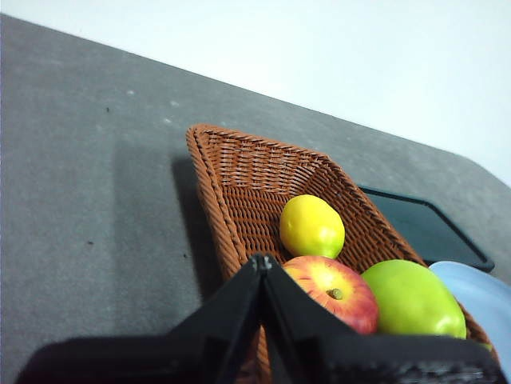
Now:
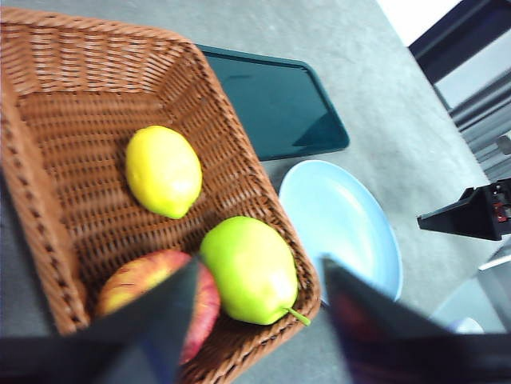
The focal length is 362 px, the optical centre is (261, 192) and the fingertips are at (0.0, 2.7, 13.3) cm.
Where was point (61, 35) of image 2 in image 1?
[240, 144]
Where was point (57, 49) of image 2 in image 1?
[236, 154]
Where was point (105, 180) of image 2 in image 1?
[262, 239]
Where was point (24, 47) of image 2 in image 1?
[217, 150]
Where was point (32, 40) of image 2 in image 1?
[222, 146]
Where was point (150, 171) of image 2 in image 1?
[302, 217]
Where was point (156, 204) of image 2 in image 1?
[307, 244]
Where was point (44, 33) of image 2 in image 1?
[230, 142]
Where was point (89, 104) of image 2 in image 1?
[252, 195]
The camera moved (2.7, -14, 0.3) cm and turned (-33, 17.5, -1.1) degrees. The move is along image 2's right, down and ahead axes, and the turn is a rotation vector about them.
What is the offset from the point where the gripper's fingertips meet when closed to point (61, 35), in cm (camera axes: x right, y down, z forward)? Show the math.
Match in image 1: (240, 144)
Lens distortion: small
With the camera's turn undone = (240, 144) rotated by (33, -17.5, 1.1) degrees = (97, -139)
Disparity in y = -139 - 35 = -174 px
Pixels from centre = -139 - 192 = -331 px
Depth = (focal length * move down - pixels from centre * move ahead) / disparity = (362 * (-14) - (-331) * 0.3) / (-174) = (-5068 - (-99.3)) / (-174) = -4968.7 / (-174) = 28.6 cm
Right of the camera = (x - centre x) * depth / focal length = (61 - 261) * 28.6 / 362 = -15.8 cm
Down from the camera = (y - centre y) * depth / focal length = (35 - 192) * 28.6 / 362 = -12.4 cm
From the fingertips = (right, down, depth) - fingertips = (-15.8, -12.4, 28.6) - (0.0, 2.7, 13.3) = (-15.8, -15.1, 15.3) cm
Would the fingertips close on that exact spot? no
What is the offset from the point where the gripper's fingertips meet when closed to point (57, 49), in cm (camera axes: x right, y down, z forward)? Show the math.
Match in image 1: (236, 154)
Lens distortion: small
With the camera's turn undone = (236, 154) rotated by (33, -17.5, 1.1) degrees = (93, -121)
Disparity in y = -121 - 49 = -170 px
Pixels from centre = -121 - 192 = -313 px
Depth = (focal length * move down - pixels from centre * move ahead) / disparity = (362 * (-14) - (-313) * 0.3) / (-170) = (-5068 - (-93.9)) / (-170) = -4974.1 / (-170) = 29.3 cm
Right of the camera = (x - centre x) * depth / focal length = (57 - 261) * 29.3 / 362 = -16.5 cm
Down from the camera = (y - centre y) * depth / focal length = (49 - 192) * 29.3 / 362 = -11.6 cm
From the fingertips = (right, down, depth) - fingertips = (-16.5, -11.6, 29.3) - (0.0, 2.7, 13.3) = (-16.5, -14.3, 16.0) cm
Would the fingertips close on that exact spot? no
